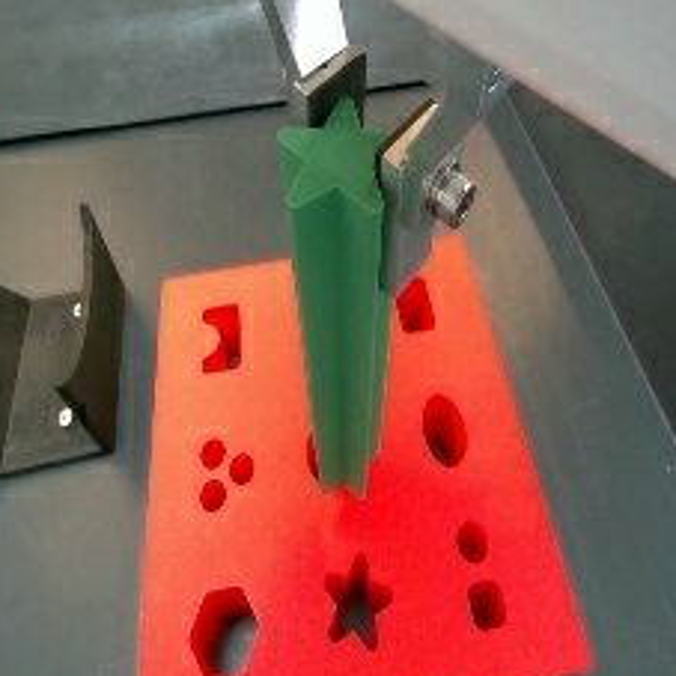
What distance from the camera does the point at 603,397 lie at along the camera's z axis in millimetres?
354

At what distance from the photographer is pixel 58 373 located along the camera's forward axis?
1.181 ft

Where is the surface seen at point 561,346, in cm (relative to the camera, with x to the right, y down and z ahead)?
(18.1, 0.5, 37.4)

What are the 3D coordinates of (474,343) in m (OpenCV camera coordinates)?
(0.094, 0.003, 0.317)

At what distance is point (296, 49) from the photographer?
0.403 ft

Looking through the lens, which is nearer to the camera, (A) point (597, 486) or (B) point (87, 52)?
(A) point (597, 486)

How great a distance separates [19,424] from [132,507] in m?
0.104

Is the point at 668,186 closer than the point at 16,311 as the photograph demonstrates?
Yes

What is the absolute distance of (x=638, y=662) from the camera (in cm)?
27.7

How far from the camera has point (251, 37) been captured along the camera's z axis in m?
0.501

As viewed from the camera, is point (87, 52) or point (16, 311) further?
point (87, 52)

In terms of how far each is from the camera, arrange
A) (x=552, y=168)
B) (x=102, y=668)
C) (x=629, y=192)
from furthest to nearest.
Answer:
(x=552, y=168)
(x=629, y=192)
(x=102, y=668)

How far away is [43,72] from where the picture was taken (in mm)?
487

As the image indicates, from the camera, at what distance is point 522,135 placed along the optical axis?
19.29 inches

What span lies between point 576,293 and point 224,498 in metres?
0.314

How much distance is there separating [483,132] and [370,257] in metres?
0.420

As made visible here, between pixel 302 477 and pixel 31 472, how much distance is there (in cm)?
20.6

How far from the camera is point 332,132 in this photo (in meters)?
0.126

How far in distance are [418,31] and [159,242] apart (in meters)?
0.331

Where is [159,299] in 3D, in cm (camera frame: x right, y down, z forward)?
(-15.3, -2.5, 39.8)

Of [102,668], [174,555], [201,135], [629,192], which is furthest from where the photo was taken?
[201,135]

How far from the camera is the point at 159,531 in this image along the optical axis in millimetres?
264

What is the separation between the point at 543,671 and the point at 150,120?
50.9 centimetres
